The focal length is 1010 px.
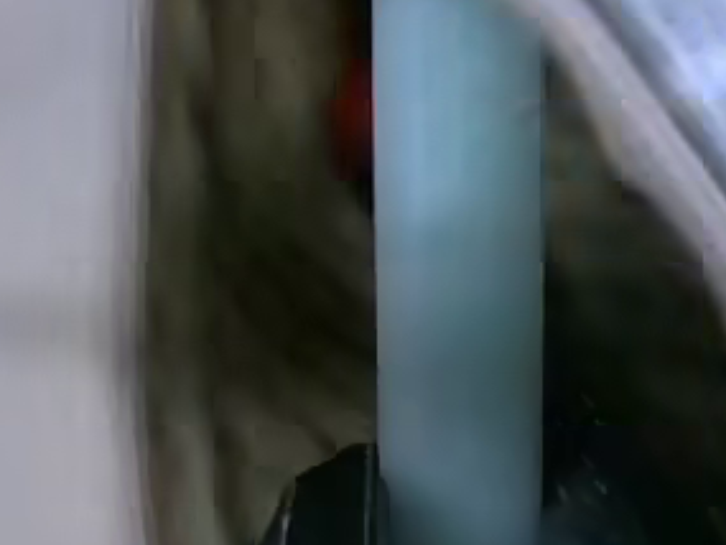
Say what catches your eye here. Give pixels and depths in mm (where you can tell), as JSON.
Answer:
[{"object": "pale green marker", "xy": [457, 207], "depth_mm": 83}, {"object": "red cap", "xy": [355, 100]}]

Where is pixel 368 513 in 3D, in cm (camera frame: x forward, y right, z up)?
(7.8, 0.0, -1.9)

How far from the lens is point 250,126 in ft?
0.438

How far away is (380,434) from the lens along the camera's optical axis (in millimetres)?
86

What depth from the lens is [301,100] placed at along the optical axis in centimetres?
12.9

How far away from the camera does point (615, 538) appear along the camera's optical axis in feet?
0.240

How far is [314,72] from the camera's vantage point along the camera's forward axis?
0.127 m

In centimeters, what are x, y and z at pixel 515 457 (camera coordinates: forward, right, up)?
(8.2, 1.3, -1.5)

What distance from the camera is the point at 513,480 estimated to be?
0.082 metres

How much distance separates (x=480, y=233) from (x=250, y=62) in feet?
0.189

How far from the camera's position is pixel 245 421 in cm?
13.4

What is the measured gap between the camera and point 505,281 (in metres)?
0.083
